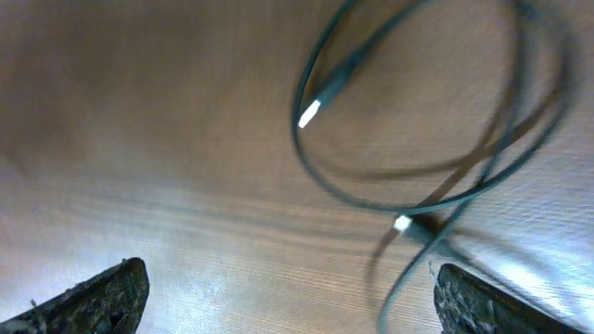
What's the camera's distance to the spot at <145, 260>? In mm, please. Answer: 273 mm.
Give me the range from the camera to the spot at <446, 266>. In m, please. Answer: 0.090 m.
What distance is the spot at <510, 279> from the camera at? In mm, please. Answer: 160 mm.
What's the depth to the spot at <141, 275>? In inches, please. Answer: 3.6 in.
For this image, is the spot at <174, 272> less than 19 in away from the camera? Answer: Yes.
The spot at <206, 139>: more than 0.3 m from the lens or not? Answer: No.
